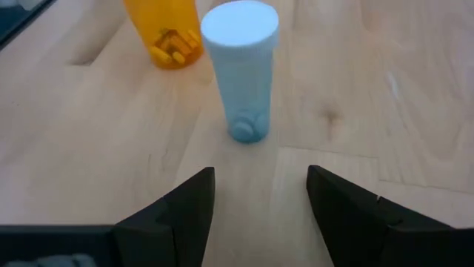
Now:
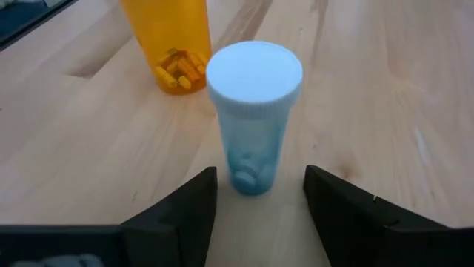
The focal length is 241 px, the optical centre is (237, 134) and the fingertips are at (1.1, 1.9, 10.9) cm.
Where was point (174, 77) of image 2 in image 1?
[168, 53]
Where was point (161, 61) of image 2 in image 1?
[154, 41]
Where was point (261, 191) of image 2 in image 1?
[259, 138]
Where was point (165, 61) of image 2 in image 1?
[158, 40]
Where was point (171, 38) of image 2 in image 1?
[162, 18]
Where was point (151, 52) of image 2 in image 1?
[145, 32]
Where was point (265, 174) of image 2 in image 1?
[260, 122]
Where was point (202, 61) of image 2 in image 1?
[192, 36]
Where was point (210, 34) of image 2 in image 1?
[197, 11]
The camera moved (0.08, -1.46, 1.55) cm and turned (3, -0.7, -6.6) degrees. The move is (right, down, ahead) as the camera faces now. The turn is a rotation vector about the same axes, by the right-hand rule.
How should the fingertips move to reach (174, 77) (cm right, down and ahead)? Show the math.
Same point in image 1: (168, 53)
Lens distortion: small
With the camera's turn undone = (168, 53) rotated by (-3, 0.7, 6.6) degrees = (181, 60)
Shift in y = 60 - 77 = -17 px
Pixels from centre = 60 - 134 = -74 px
Depth = (focal length × move down - pixels from centre × move ahead) / shift = (241 × (-1.46) - (-74) × 1.55) / (-17) = (-351.86 - (-114.7)) / (-17) = -237.16 / (-17) = 14.0 cm
Right of the camera = (x - centre x) × depth / focal length = (174 - 237) × 14.0 / 241 = -3.7 cm
Down from the camera = (y - centre y) × depth / focal length = (77 - 134) × 14.0 / 241 = -3.3 cm
Offset = (right, down, depth) - fingertips = (-3.7, -3.3, 14.0) - (1.1, 1.9, 10.9) = (-4.8, -5.2, 3.1) cm
Between the fingers? no
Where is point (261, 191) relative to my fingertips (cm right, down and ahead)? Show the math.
Same point in image 1: (259, 138)
Lens distortion: small
With the camera's turn undone = (259, 138) rotated by (-3, 0.7, 6.6) degrees = (261, 153)
Shift in y = 153 - 191 = -38 px
Pixels from centre = 153 - 134 = 19 px
Depth = (focal length × move down - pixels from centre × move ahead) / shift = (241 × (-1.46) - 19 × 1.55) / (-38) = (-351.86 - 29.45) / (-38) = -381.31 / (-38) = 10.0 cm
Right of the camera = (x - centre x) × depth / focal length = (261 - 237) × 10.0 / 241 = 1.0 cm
Down from the camera = (y - centre y) × depth / focal length = (191 - 134) × 10.0 / 241 = 2.4 cm
Offset = (right, down, depth) - fingertips = (1.0, 2.4, 10.0) - (1.1, 1.9, 10.9) = (-0.1, 0.5, -0.9) cm
Between the fingers? yes
